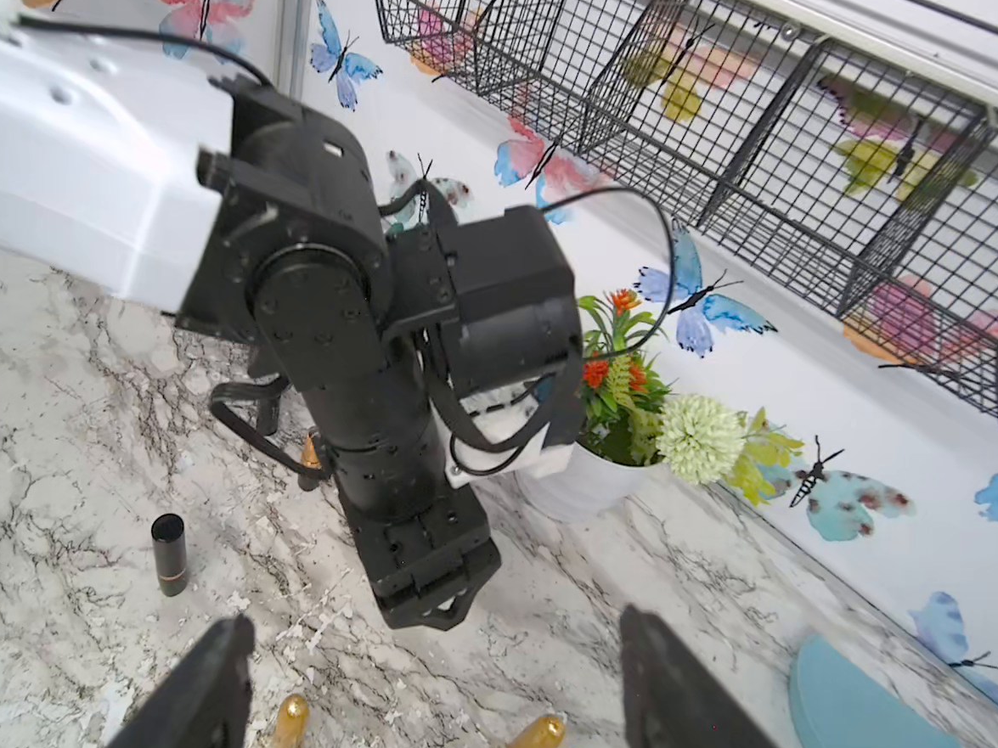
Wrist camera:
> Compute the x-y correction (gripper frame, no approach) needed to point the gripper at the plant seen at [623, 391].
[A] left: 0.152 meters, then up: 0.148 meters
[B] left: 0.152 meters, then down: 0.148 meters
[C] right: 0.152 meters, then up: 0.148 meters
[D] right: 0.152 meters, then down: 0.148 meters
D
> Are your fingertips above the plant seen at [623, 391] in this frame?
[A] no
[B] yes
A
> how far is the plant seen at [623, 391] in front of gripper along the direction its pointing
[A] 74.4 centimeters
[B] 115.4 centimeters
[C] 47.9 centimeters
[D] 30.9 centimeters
D
